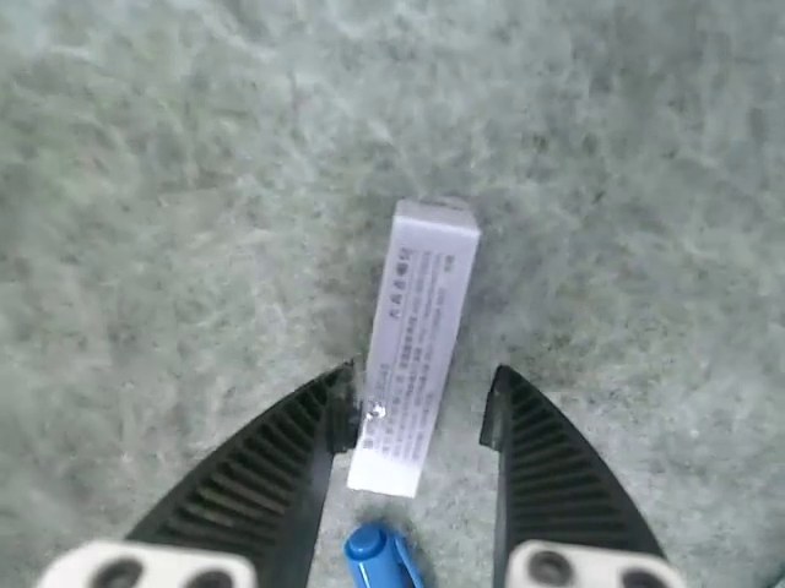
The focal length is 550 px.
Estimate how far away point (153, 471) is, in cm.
13.9
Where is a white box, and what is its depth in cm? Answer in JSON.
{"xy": [423, 319], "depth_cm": 11.0}
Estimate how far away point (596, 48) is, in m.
0.105
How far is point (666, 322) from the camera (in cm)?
11.9
